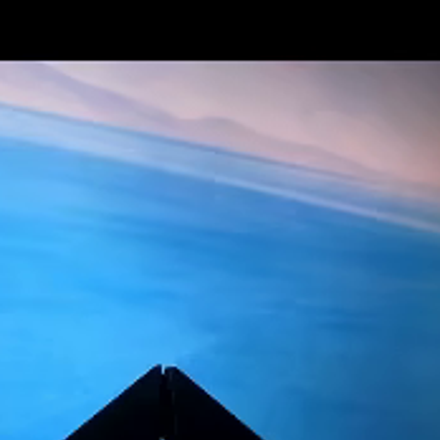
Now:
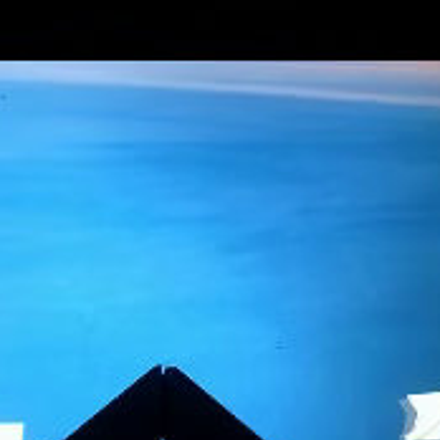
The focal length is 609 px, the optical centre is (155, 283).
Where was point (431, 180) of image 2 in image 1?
[404, 299]
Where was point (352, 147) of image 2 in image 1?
[337, 257]
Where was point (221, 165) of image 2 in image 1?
[215, 255]
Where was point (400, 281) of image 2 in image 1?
[366, 390]
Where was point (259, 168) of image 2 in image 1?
[250, 263]
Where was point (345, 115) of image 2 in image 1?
[334, 226]
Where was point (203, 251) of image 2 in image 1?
[186, 335]
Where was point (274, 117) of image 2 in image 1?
[270, 218]
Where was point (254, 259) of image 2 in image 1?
[233, 349]
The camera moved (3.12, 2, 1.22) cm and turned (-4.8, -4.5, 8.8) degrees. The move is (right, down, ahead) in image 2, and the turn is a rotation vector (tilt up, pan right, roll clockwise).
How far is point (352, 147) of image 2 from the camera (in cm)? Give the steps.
In image 1: (337, 257)
Lens distortion: small
Without the rotation = (337, 257) rotated by (4.8, 4.5, -8.8) degrees = (382, 172)
Parallax in x = 382 - 352 = 30 px
Pixels from centre = 382 - 155 = 227 px
Depth = (focal length * move right - pixels from centre * move ahead) / parallax = (609 * 3.12 - 227 * 1.22) / 30 = (1900.08 - 276.94) / 30 = 1623.14 / 30 = 54.1 cm
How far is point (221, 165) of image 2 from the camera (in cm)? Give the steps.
In image 1: (215, 255)
Lens distortion: small
Without the rotation = (215, 255) rotated by (4.8, 4.5, -8.8) degrees = (255, 190)
Parallax in x = 255 - 221 = 34 px
Pixels from centre = 255 - 155 = 100 px
Depth = (focal length * move right - pixels from centre * move ahead) / parallax = (609 * 3.12 - 100 * 1.22) / 34 = (1900.08 - 122) / 34 = 1778.08 / 34 = 52.3 cm
